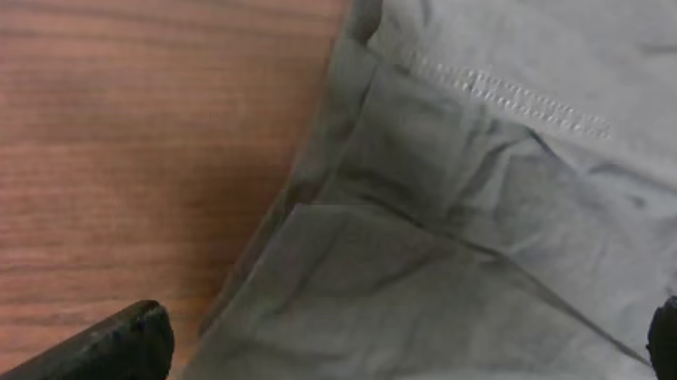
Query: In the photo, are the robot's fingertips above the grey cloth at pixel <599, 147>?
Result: No.
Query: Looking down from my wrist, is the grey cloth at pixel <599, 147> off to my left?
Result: No.
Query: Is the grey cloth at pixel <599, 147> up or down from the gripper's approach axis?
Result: Down.
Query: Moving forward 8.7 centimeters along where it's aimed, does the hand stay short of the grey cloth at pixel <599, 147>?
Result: Yes.
